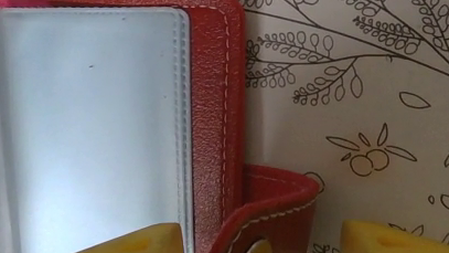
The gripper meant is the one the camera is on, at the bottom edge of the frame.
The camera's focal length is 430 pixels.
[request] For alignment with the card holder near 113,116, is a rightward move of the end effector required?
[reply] no
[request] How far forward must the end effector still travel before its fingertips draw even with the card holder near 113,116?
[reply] about 0.030 m
